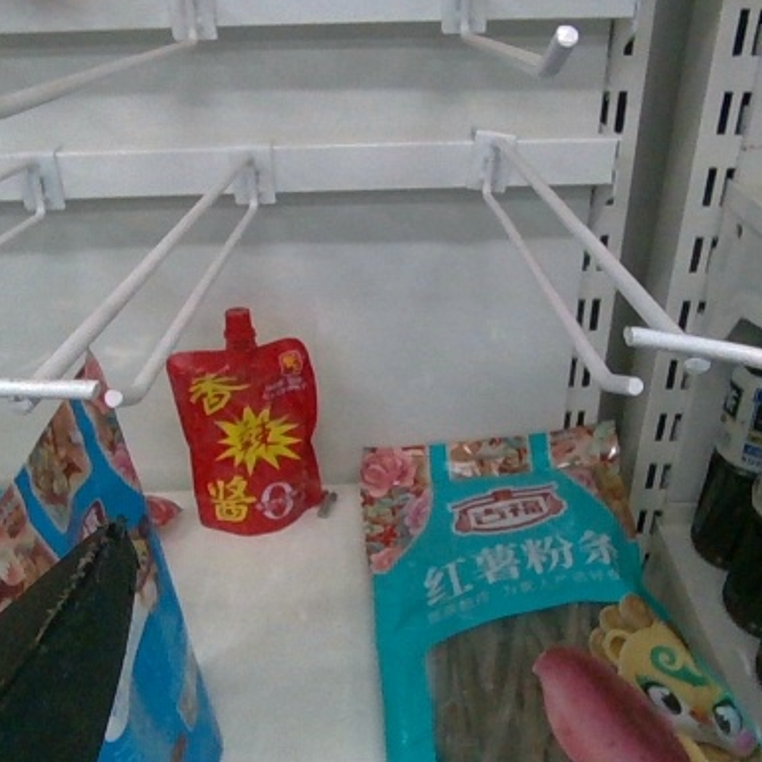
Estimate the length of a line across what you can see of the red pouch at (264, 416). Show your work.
Actual size ~ 9.1 cm
Opposite edges: (185, 435), (315, 405)
Size in the image = sqrt((315 - 185)**2 + (435 - 405)**2) = 133 px
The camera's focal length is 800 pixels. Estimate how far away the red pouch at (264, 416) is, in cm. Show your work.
Depth = focal length * actual size / size in the image = 800 * 9.1 / 133 = 54.7 cm
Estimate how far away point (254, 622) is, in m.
0.52
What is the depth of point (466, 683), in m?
0.44
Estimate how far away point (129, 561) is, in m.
0.10
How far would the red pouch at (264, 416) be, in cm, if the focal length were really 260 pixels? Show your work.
Depth = focal length * actual size / size in the image = 260 * 9.1 / 133 = 17.8 cm
